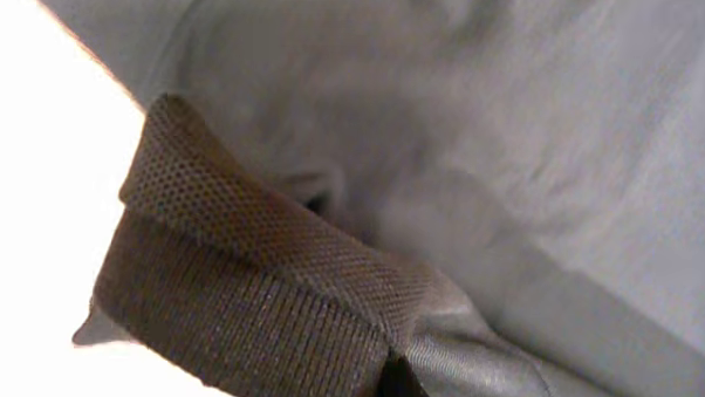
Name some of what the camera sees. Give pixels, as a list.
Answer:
- ribbed hem [250, 292]

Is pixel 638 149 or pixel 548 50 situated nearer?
pixel 548 50

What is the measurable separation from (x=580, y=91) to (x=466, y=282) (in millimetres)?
115

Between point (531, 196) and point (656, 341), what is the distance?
5.78 inches

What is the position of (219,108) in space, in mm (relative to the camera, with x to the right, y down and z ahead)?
(-53, -36, 153)

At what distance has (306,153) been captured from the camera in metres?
0.161

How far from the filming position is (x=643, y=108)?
20.0 cm

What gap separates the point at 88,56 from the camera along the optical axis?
143 mm

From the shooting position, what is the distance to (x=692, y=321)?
245 millimetres

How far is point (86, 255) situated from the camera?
6.75 inches

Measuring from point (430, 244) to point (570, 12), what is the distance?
0.131 metres

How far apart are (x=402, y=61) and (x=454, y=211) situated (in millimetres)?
80

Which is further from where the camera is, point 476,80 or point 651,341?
point 651,341

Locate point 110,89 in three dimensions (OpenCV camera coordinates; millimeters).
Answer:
(-95, -43, 148)

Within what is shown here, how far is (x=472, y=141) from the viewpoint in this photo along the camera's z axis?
0.186 meters

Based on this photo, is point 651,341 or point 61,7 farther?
point 651,341

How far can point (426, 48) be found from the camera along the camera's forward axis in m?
0.164

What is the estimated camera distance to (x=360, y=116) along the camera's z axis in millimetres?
161
